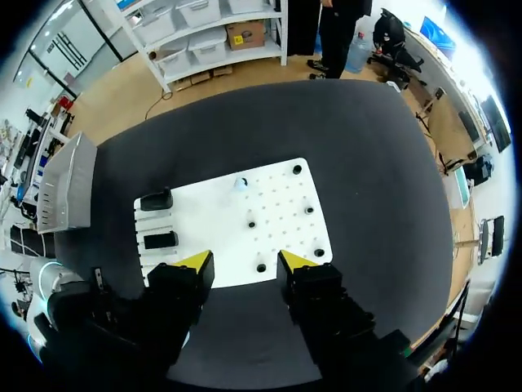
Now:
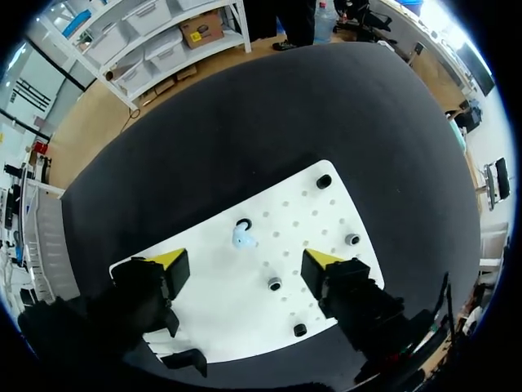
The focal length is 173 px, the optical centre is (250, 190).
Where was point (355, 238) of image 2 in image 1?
[310, 209]
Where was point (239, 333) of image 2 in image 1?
[217, 262]
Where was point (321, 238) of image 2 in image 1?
[288, 204]
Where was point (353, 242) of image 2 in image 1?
[308, 211]
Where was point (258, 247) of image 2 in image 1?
[247, 199]
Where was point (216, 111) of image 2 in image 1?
[242, 113]
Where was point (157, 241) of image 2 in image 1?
[180, 185]
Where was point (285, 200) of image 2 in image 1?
[270, 175]
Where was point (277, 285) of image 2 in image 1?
[253, 224]
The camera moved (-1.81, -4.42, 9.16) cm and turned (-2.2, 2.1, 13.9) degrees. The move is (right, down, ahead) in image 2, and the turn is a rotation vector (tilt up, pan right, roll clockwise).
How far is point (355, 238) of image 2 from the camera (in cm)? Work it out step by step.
Same point in image 1: (310, 209)
Lens distortion: too large to triangulate
Depth by eye ≈ 12.7 cm
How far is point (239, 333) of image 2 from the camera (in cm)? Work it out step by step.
Same point in image 1: (217, 262)
Lens distortion: too large to triangulate
Depth by eye ≈ 12.8 cm
